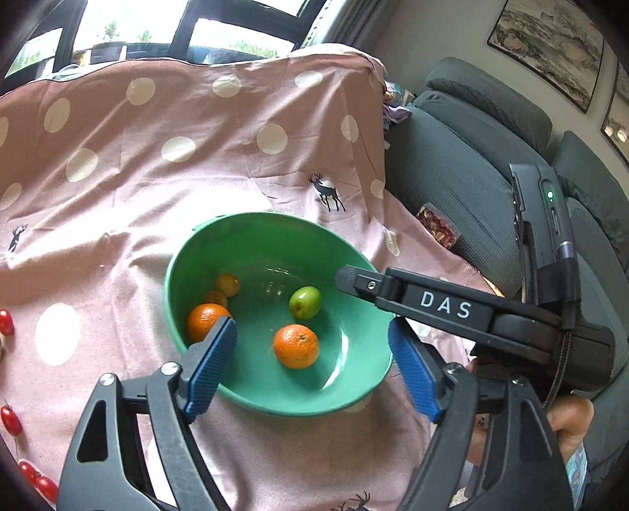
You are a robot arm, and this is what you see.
farther from lens, the pink spotted cloth or the green bowl = the pink spotted cloth
width of the green tomato in scene = 3.5 centimetres
depth reading for the green tomato = 25.2 centimetres
